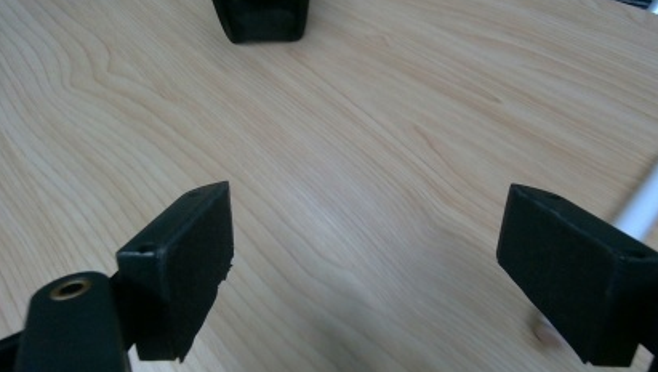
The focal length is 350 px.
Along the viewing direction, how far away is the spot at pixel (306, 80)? approx. 23.8 centimeters
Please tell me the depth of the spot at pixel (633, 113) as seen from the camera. approx. 21.6 centimeters
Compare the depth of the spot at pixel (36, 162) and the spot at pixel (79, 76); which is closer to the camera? the spot at pixel (36, 162)
